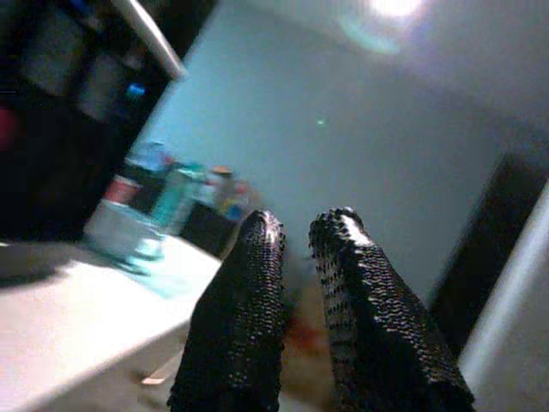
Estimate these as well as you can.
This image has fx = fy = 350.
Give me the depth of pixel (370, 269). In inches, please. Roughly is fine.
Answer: About 3 in.
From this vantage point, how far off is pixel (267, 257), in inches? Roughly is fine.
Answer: About 3 in.
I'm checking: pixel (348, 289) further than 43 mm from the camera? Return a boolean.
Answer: True
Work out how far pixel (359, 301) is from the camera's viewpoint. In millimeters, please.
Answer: About 63 mm.
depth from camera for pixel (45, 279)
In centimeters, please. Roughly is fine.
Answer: About 39 cm.
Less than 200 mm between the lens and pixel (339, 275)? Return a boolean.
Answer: True
